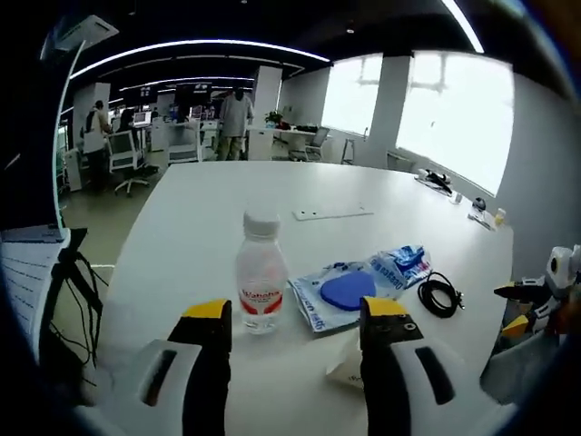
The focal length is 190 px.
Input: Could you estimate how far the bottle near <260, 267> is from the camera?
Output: 6.3 in
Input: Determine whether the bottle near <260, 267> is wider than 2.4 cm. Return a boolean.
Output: true
